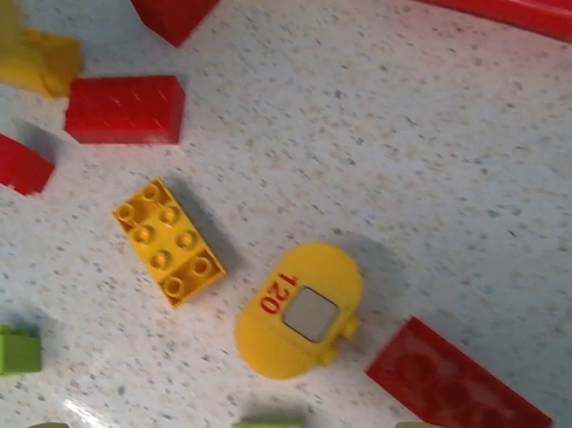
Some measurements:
I need the red plate at [456, 382] at the yellow brick at [167, 241]. Do I move it left or right in the picture?
=> left
Is the yellow brick at [167, 241] too wide relative to a 7 cm gripper opening? Answer yes or no.
=> no
Which way does the yellow brick at [167, 241] have to go in the picture to reach the red plate at [456, 382]? Up or down?
=> down
